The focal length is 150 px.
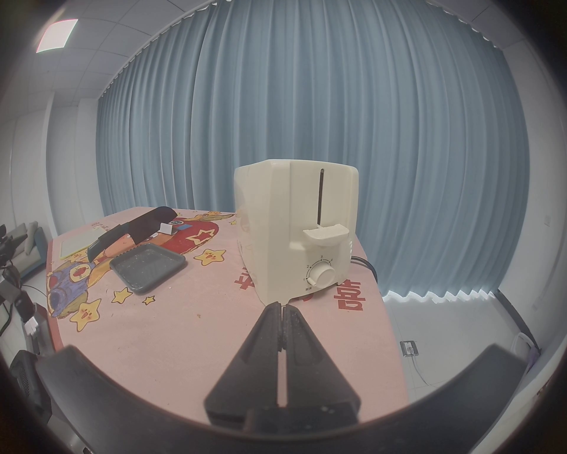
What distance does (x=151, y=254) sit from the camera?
0.25 meters

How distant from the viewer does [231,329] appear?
0.14 meters

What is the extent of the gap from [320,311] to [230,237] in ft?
0.88

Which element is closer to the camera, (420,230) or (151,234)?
(151,234)

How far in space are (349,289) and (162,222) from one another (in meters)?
0.48

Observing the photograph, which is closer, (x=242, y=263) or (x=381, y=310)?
(x=381, y=310)

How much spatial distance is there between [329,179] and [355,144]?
889 mm

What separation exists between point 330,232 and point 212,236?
30.6cm

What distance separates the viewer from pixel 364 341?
121mm

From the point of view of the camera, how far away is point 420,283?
3.070ft

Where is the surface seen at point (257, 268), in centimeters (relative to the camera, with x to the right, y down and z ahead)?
(-2.9, 4.7, 16.8)

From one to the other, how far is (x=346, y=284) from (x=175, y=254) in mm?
296

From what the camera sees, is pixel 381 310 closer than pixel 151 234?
Yes

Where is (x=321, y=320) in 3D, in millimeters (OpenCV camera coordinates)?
(41, 104, 151)

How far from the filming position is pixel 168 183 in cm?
121.9

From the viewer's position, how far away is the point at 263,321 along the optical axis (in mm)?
70

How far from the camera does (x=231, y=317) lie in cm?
15.2

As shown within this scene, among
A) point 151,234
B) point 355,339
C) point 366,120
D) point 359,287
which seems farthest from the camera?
point 366,120

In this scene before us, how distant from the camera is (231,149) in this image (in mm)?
1017

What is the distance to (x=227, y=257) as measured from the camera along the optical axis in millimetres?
272

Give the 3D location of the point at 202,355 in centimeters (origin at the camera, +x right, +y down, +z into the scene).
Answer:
(-7.4, 11.8, 10.5)

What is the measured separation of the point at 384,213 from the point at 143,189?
2320 millimetres

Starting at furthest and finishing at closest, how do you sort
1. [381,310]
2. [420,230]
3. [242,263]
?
[420,230]
[242,263]
[381,310]
